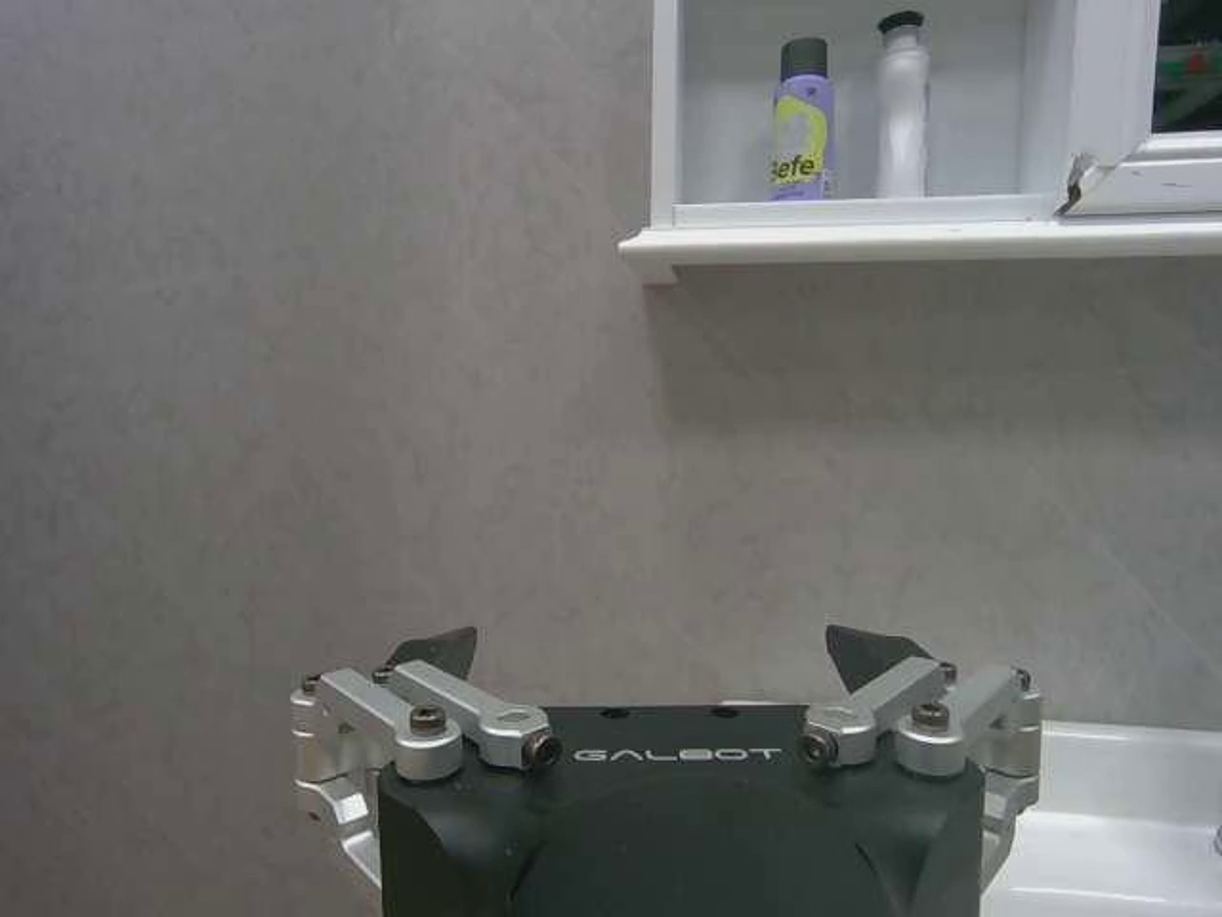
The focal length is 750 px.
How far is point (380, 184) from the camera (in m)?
0.68
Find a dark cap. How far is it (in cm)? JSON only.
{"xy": [804, 56], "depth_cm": 53.9}
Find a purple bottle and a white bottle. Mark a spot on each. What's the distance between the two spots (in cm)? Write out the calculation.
Purple bottle: pixel (804, 106), depth ≈ 53.8 cm
White bottle: pixel (905, 58), depth ≈ 54.6 cm
Difference in the image plane ≈ 8.7 cm
Depth difference = 54.6 - 53.8 = 0.8 cm
Distance = √(difference in the image plane² + depth difference²) = √(8.7² + 0.8²) = 8.7 cm
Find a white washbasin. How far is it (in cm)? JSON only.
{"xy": [1114, 841], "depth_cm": 56.4}
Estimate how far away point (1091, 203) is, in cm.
48.1
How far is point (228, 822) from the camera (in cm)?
76.8
